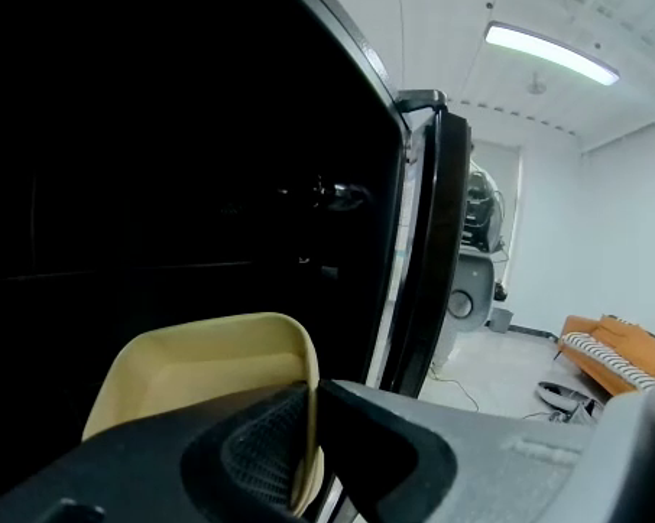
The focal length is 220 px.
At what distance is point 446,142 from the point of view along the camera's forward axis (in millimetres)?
191

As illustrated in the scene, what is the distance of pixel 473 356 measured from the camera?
6.116 feet

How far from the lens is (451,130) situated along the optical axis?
0.189 meters

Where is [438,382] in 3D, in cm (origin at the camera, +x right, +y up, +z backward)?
(88.5, -93.6, -148.1)

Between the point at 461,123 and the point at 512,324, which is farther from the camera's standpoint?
the point at 512,324

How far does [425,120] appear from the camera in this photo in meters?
0.200

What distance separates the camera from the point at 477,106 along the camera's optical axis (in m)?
2.319

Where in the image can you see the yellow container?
(210, 369)

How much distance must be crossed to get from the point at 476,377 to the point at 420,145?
2043mm

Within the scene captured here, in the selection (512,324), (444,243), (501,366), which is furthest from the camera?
(512,324)

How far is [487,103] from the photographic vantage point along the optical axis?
7.151ft

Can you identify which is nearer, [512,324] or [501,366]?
[501,366]

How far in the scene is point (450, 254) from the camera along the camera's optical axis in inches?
8.04

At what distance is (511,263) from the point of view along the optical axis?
103.96 inches

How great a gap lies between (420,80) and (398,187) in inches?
120.55

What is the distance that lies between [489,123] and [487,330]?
2848 millimetres

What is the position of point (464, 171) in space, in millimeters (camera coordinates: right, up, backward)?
(137, 91, -193)

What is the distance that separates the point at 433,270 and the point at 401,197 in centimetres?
8.0
